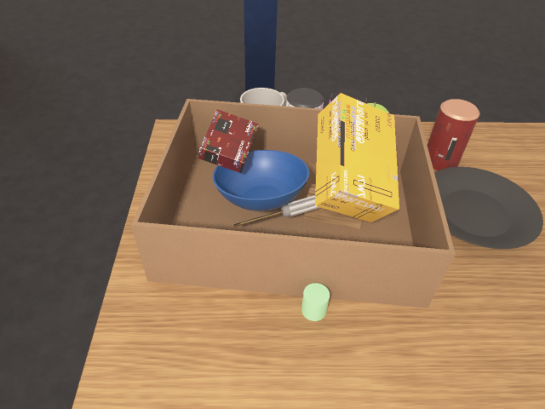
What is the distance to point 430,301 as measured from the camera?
0.599 m

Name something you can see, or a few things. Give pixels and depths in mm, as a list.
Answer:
- can (451, 133): 760 mm
- box (356, 160): 575 mm

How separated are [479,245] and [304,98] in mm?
374

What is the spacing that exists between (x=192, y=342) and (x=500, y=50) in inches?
126.28

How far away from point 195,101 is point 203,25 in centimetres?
269.1

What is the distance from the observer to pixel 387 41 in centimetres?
306.1

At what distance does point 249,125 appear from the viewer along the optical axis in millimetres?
704

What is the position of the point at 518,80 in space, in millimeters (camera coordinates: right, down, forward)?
(1527, -770, 2711)

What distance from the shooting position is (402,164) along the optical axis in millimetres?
805

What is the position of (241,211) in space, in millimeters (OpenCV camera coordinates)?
(-52, 12, 731)

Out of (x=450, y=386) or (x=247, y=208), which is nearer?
(x=450, y=386)

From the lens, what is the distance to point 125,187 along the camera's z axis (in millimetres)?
1921

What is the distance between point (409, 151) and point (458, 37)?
2.836 metres

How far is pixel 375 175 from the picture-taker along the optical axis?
582 mm

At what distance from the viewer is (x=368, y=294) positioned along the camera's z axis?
601 millimetres

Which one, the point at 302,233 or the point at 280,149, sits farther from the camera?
the point at 280,149

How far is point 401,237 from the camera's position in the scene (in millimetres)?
700

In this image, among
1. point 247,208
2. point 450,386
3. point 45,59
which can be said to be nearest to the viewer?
point 450,386
